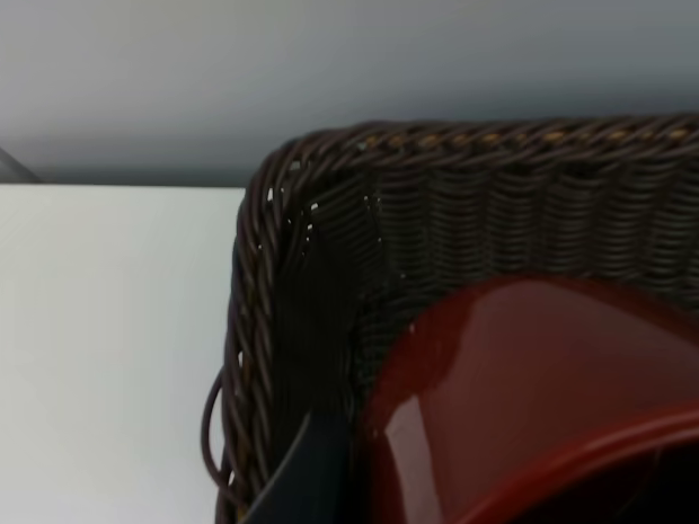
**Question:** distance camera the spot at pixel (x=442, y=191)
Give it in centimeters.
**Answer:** Maybe 24.5 centimetres.

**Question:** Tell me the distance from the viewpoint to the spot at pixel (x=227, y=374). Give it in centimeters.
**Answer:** Maybe 21.0 centimetres.

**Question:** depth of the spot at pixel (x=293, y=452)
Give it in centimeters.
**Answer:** 10.2 centimetres, roughly.

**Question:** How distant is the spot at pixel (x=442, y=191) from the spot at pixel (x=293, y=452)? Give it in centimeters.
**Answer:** Just about 15.8 centimetres.

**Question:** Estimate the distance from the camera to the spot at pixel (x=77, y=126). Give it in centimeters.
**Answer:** Around 33.2 centimetres.

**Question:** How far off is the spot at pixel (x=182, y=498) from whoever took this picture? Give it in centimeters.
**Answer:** The camera is 27.8 centimetres from the spot at pixel (x=182, y=498).

